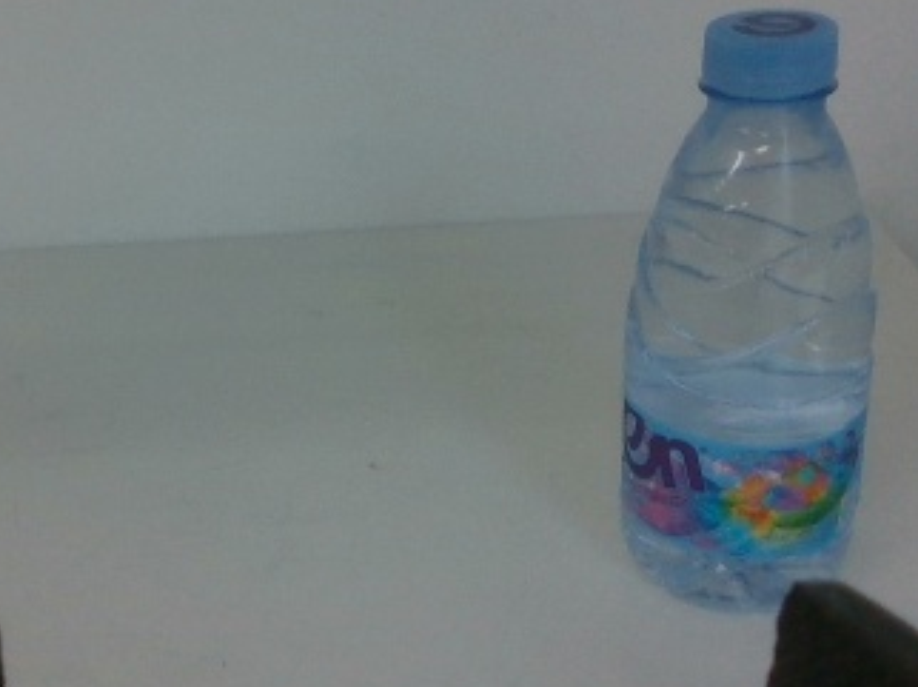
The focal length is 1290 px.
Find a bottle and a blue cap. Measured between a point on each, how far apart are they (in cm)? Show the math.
Bottle: at (754, 297), depth: about 33.6 cm
Blue cap: at (771, 47), depth: about 31.3 cm
Difference in the image plane: about 6.0 cm
Depth difference = 33.6 - 31.3 = 2.3 cm
Distance = sqrt(difference in the image plane^2 + depth difference^2) = sqrt(6.0^2 + 2.3^2) = 6.4 cm
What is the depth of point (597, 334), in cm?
54.5
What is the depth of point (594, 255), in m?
0.62
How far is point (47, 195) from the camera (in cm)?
65.6
